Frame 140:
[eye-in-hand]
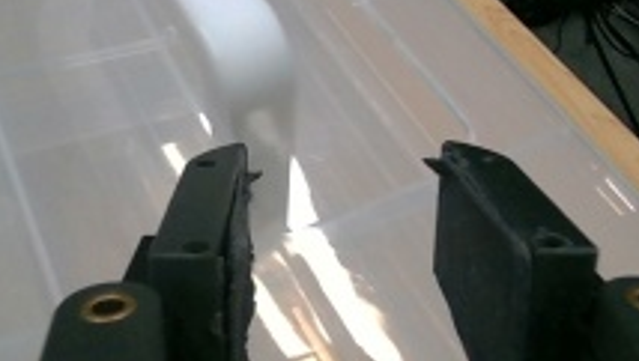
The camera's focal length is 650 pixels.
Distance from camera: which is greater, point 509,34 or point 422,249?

point 509,34

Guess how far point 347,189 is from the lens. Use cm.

approx. 37cm

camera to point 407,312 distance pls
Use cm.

approx. 33cm

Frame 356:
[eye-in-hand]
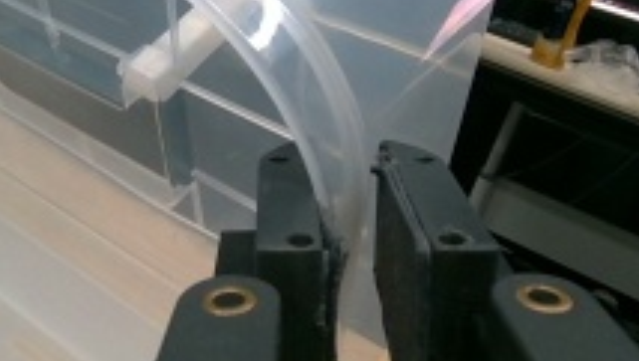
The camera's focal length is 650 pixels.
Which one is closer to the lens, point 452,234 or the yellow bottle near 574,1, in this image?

point 452,234

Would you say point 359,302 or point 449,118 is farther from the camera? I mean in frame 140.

point 449,118

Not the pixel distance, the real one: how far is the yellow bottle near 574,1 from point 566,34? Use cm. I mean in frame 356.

approx. 6cm

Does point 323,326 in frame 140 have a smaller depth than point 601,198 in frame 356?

yep

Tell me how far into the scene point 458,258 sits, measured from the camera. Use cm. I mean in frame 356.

approx. 8cm

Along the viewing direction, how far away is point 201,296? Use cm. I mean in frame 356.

approx. 7cm

